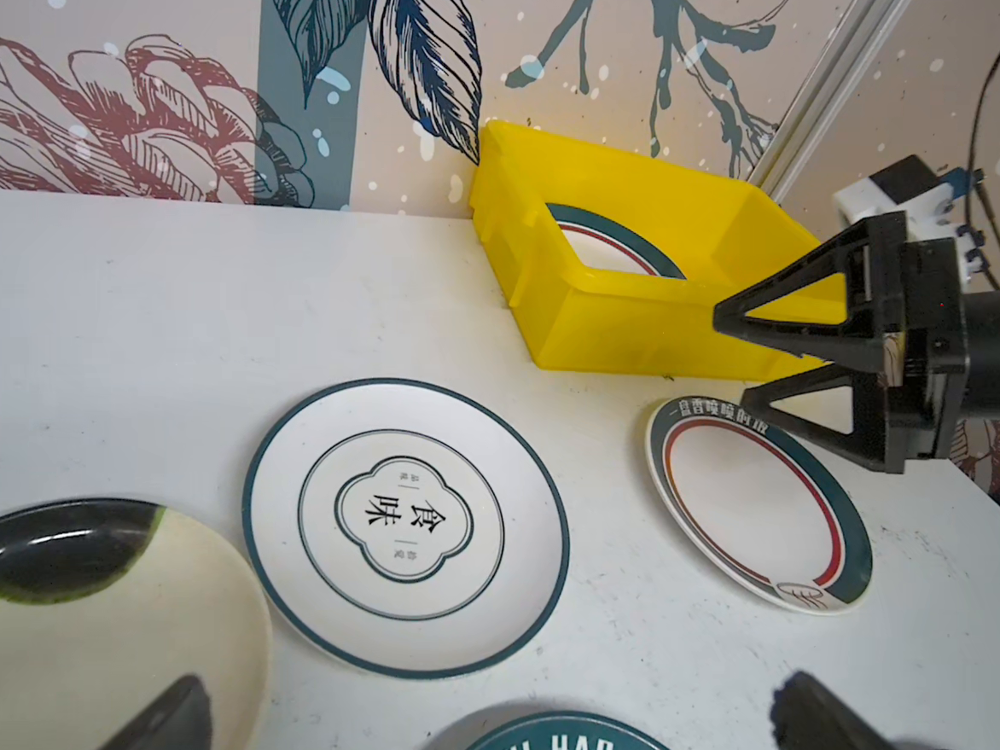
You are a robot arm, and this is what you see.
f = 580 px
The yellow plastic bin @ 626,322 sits 398 millimetres from the gripper's fingertips.
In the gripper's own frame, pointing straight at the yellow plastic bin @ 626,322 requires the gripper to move down.
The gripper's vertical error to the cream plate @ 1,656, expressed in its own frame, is 109 millimetres down.
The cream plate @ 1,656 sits 241 millimetres from the gripper's fingertips.
